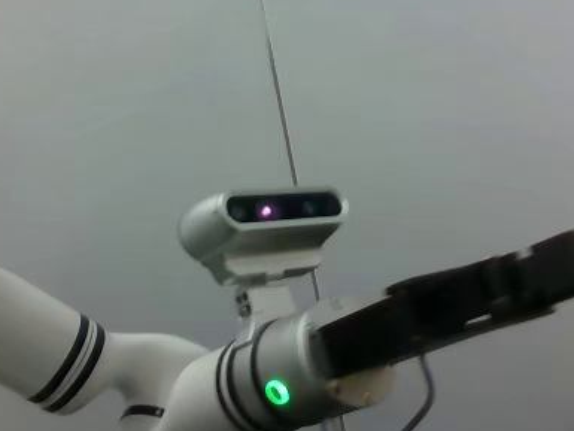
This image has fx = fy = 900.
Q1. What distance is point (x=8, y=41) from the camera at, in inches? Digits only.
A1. 29.8

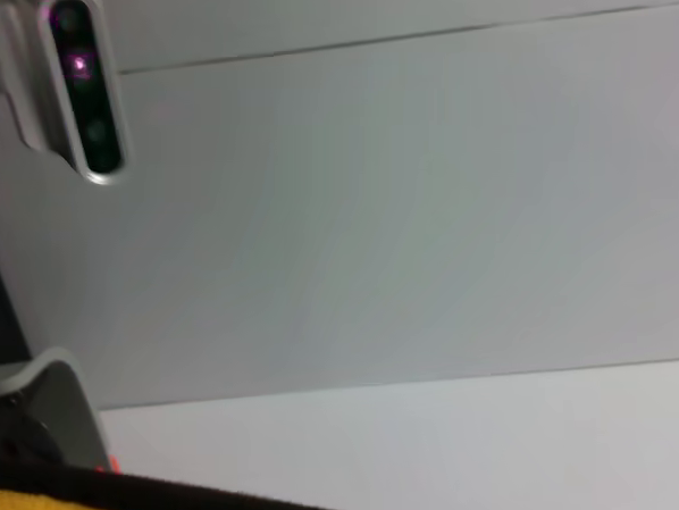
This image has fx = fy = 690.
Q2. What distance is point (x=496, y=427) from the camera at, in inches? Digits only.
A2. 28.0

